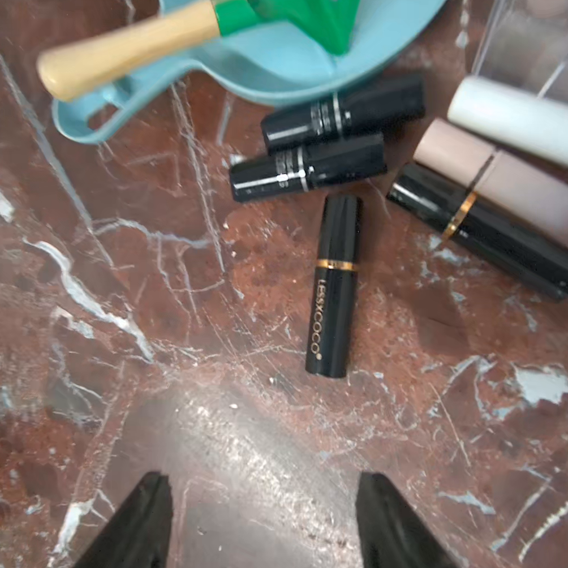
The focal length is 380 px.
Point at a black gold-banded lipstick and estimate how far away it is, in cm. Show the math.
Pixel: (340, 228)
Edge pixels: (315, 283), (355, 287)
Apparent size = sqrt((355 - 315)**2 + (287 - 283)**2) = 40 px
True size ~ 1.8 cm
Distance = focal length * true size / apparent size = 380 * 1.8 / 40 = 17.1 cm
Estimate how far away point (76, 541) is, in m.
0.236
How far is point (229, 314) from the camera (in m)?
0.210
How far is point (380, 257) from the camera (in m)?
0.186
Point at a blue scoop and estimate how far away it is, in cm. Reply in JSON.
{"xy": [269, 63], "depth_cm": 20.5}
